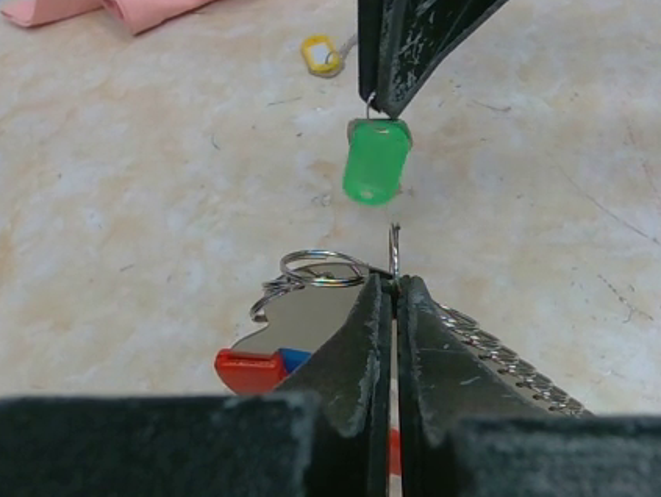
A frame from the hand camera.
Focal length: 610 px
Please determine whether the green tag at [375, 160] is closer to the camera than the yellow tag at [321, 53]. yes
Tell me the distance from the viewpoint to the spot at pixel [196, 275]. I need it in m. It's 0.35 meters away.
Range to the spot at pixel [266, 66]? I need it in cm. Depth: 45 centimeters.
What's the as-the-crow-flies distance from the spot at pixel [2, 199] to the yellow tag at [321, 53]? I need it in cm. About 24 centimeters, straight-line.
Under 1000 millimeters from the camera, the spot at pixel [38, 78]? yes
